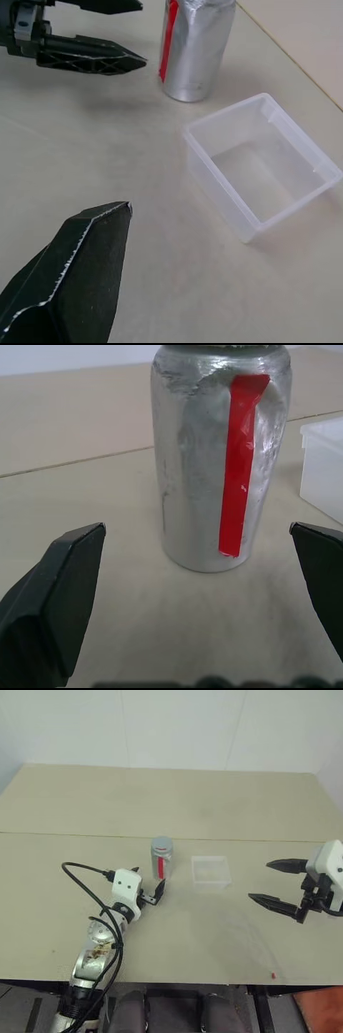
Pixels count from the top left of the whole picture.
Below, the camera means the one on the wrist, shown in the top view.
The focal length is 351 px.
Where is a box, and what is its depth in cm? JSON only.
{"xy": [263, 163], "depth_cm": 28.7}
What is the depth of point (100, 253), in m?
0.077
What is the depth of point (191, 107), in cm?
30.8
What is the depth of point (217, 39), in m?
0.273
